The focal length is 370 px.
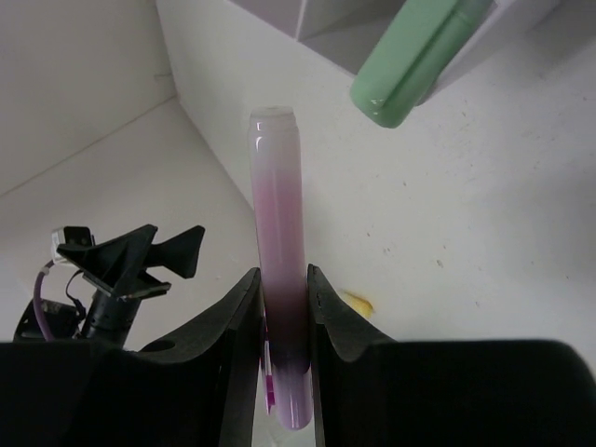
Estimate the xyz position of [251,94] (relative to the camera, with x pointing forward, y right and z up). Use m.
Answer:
(0.473, -0.062, 0.170)

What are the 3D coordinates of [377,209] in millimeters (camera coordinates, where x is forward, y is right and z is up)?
(371, 78, 16)

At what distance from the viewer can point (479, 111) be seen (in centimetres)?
20.2

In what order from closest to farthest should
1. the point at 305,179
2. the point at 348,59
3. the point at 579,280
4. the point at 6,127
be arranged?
the point at 348,59, the point at 579,280, the point at 305,179, the point at 6,127

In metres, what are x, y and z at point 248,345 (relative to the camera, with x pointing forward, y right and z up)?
(0.083, -0.012, -0.027)

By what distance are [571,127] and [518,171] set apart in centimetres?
4.1

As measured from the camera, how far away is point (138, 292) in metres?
0.43

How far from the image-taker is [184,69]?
68.8 centimetres

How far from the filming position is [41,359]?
33 mm

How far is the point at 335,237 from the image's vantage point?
1.728 feet

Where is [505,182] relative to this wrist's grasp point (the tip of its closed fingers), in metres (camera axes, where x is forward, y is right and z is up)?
(0.066, 0.126, 0.045)

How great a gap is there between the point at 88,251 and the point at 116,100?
0.53 m

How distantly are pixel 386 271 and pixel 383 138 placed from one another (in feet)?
0.66

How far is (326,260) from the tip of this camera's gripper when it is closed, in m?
0.49

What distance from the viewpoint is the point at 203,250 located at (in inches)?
36.78

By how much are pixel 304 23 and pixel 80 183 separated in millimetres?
941

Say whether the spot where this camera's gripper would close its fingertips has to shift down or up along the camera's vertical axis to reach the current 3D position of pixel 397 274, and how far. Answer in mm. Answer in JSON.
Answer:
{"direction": "down", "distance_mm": 36}

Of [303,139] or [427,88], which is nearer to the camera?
[427,88]

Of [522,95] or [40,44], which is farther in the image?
[40,44]

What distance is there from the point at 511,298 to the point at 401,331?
269mm

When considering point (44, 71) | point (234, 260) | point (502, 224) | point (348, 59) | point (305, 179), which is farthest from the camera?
point (234, 260)

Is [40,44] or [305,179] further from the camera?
[40,44]

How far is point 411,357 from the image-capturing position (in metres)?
0.03

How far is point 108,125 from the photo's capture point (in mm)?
881

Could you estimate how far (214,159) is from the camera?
3.155 ft

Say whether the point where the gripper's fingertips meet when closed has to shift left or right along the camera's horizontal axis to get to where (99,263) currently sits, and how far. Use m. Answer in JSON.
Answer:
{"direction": "left", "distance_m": 0.226}

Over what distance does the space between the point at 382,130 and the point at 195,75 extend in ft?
1.60
